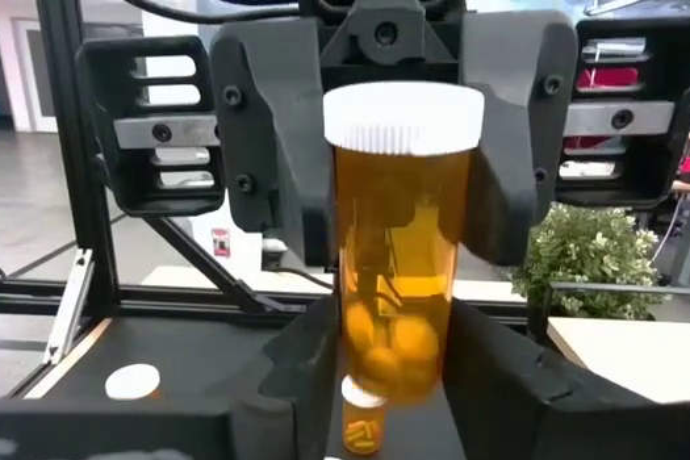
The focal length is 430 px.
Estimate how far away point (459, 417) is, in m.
0.088
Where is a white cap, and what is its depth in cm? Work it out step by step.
Position in the image: (415, 118)
Edge pixels: (323, 118), (481, 118)
Size in the image = 481 - 323 = 158 px
True size ~ 2.6 cm
Distance = focal length * true size / size in the image = 430 * 2.6 / 158 = 7.1 cm
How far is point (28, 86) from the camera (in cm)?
476.1
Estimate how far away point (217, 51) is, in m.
0.107
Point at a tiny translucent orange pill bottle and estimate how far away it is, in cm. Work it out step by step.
Position in the image: (363, 406)
Edge pixels: (343, 415), (384, 415)
Size in the image = 384 - 343 = 41 px
True size ~ 3.8 cm
Distance = focal length * true size / size in the image = 430 * 3.8 / 41 = 39.9 cm
